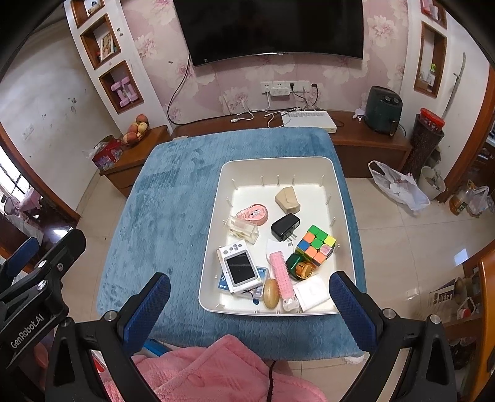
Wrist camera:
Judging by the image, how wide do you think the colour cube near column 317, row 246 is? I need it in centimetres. I'd put it at 5.8 cm.
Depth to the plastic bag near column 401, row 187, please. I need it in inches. Looks like 41.8 in.
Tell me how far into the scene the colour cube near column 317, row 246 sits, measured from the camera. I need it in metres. The colour cube near column 317, row 246 sits about 0.317 m away.
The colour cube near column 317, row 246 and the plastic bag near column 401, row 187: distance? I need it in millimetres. Roughly 1265 mm in a straight line.
